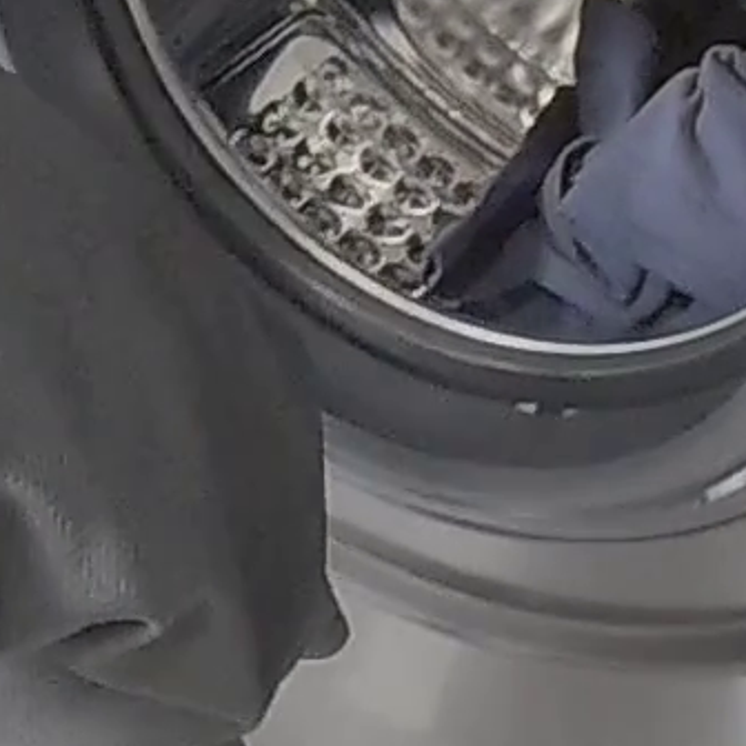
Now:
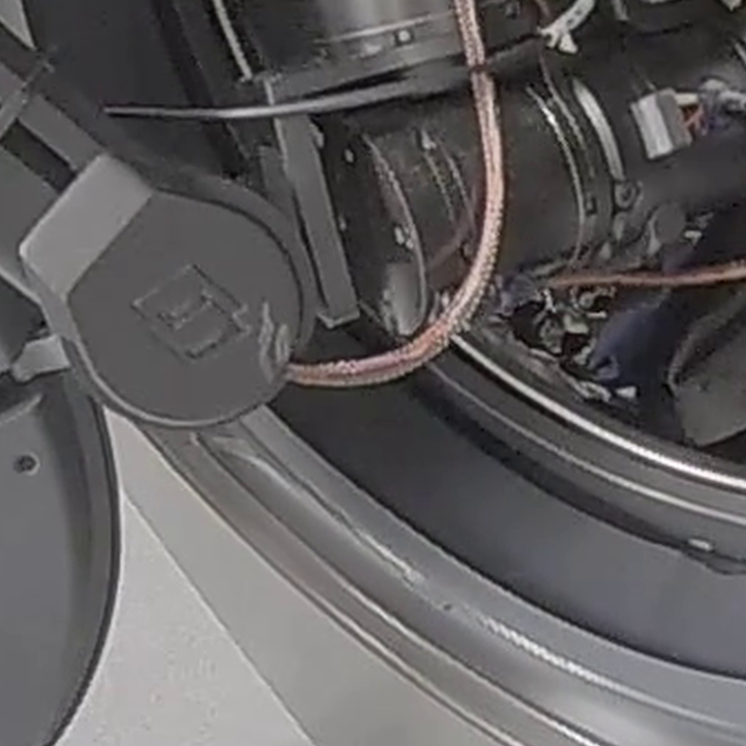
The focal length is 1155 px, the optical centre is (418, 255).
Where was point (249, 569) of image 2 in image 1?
hidden
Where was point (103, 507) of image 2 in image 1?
hidden
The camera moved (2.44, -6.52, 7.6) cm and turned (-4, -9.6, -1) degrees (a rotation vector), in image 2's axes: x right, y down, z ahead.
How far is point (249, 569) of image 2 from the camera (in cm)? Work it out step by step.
In image 1: hidden, so can't triangulate
Estimated depth ≈ 47.3 cm
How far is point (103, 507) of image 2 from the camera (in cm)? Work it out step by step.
In image 1: hidden, so can't triangulate
Estimated depth ≈ 41.6 cm
